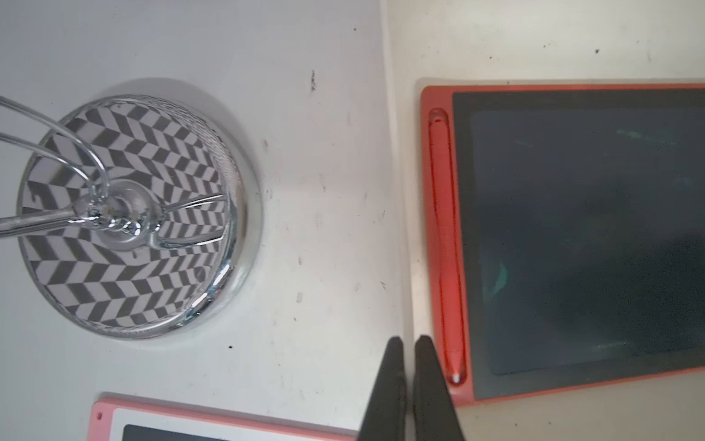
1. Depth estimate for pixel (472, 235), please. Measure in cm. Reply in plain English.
Pixel (472, 235) lies at roughly 15.8cm from the camera.
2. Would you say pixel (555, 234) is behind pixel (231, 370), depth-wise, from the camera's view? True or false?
False
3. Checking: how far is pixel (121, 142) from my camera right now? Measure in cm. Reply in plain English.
The camera is separated from pixel (121, 142) by 21.9cm.
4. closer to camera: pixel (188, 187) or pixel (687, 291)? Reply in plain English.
Out of pixel (188, 187) and pixel (687, 291), closest to the camera is pixel (687, 291).
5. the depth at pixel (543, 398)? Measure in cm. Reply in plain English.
The camera sees pixel (543, 398) at a depth of 15.4cm.
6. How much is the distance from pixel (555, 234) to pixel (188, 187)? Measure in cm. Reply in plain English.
From pixel (555, 234) to pixel (188, 187) it is 22.4cm.
